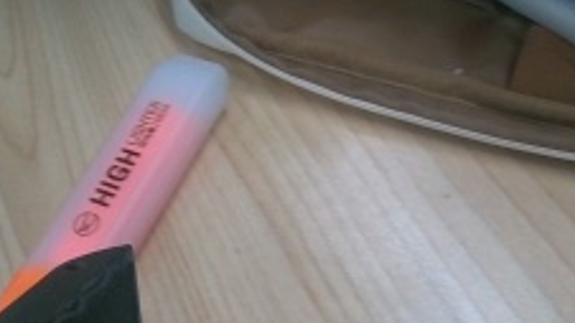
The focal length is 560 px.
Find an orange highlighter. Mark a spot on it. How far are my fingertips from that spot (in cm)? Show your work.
Where the fingertips would meet: at (373, 270), depth ≈ 11.2 cm
Orange highlighter: at (110, 209), depth ≈ 15.1 cm
Forward = object depth − fingertip depth = 15.1 − 11.2 = 3.9 cm
Right of the fingertips ≈ -6.9 cm
Down from the fingertips ≈ -1.4 cm
Total distance = √(forward² + right² + down²) = √(3.9² + (-6.9)² + (-1.4)²) = 8.0 cm
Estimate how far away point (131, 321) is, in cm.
8.8
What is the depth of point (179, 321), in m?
0.149
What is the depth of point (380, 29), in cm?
18.5
